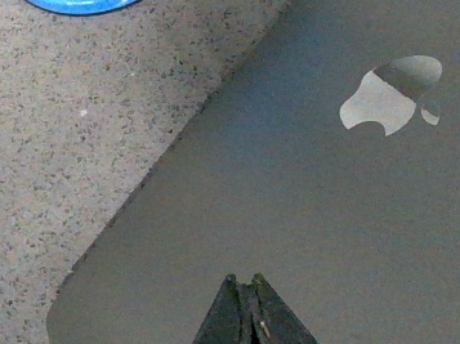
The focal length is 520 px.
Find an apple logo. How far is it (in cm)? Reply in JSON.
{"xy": [387, 97], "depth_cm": 23.1}
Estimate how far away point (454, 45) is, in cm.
22.8
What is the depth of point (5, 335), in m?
0.25
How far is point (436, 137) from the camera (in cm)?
22.0
